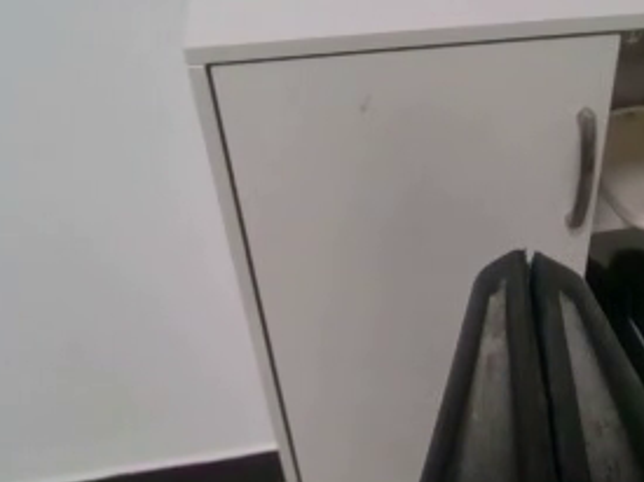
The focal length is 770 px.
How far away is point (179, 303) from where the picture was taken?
0.896 m

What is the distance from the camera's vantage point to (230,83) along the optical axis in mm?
443

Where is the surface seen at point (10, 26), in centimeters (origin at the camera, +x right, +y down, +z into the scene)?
(-25.2, -17.5, 71.0)

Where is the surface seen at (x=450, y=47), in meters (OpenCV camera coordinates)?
(0.075, -0.110, 0.444)

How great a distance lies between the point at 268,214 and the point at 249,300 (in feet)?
0.227

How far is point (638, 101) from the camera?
0.790 metres

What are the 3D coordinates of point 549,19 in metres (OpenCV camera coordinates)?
(0.131, -0.127, 0.437)

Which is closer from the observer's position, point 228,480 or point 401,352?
point 401,352

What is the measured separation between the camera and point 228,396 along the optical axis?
997mm

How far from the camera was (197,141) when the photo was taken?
0.778 m

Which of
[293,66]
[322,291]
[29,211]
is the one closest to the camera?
[293,66]

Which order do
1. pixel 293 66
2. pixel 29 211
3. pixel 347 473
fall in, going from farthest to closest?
pixel 29 211
pixel 347 473
pixel 293 66

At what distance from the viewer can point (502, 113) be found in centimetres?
47.2

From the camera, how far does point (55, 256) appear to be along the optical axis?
2.779ft

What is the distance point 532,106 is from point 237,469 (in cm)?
76.1

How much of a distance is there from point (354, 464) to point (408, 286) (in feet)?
0.674

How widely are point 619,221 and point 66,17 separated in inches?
19.46

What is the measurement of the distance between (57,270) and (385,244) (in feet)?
1.502

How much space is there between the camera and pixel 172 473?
1060mm

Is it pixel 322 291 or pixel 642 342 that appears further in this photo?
pixel 642 342

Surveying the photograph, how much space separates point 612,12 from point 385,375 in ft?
1.030

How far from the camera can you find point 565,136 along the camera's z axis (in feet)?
1.599

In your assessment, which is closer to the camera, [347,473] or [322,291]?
[322,291]
